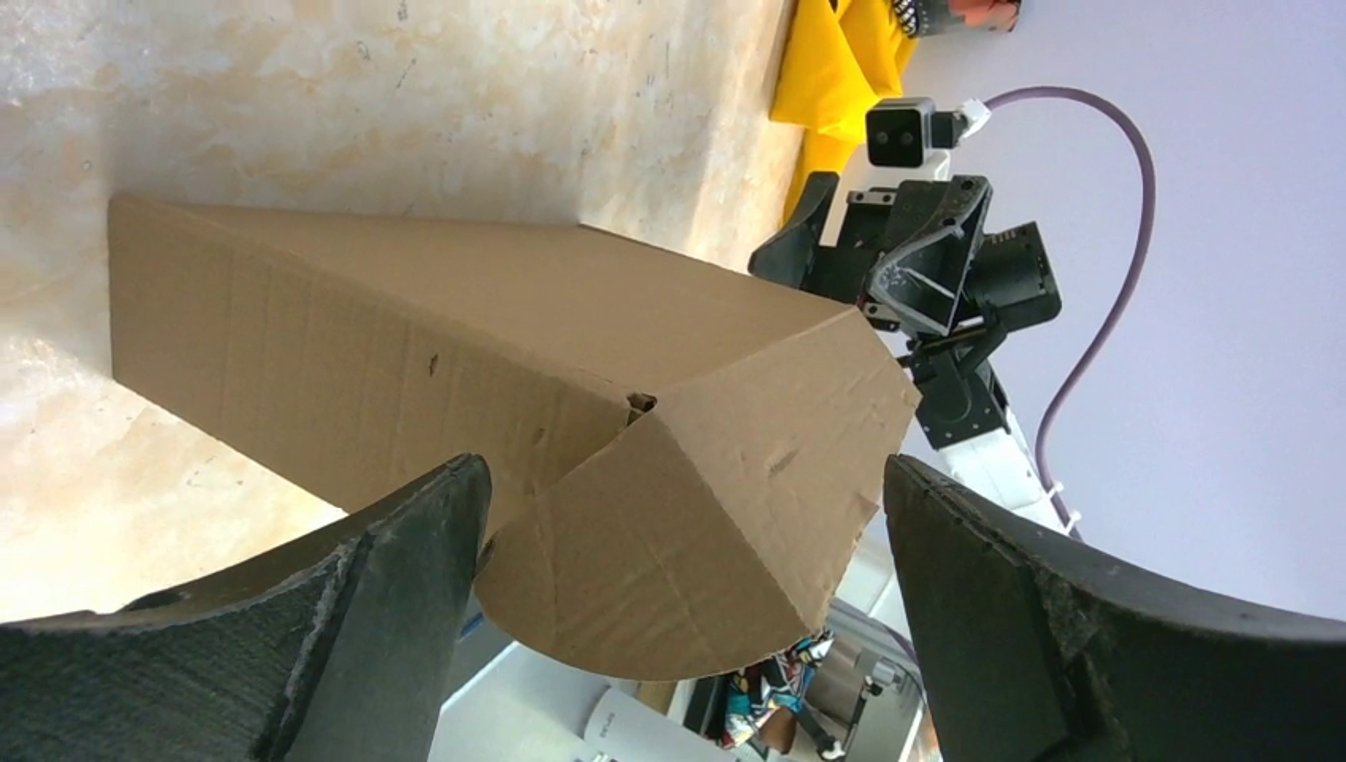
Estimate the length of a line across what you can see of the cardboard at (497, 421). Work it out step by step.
Actual span: about 23.5 cm
Opposite edges: (111, 304), (860, 531)
Apparent span = sqrt((860 - 111)^2 + (531 - 304)^2) = 783 px
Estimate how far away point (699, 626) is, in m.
0.137
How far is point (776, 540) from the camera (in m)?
0.150
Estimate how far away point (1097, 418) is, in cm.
80.8
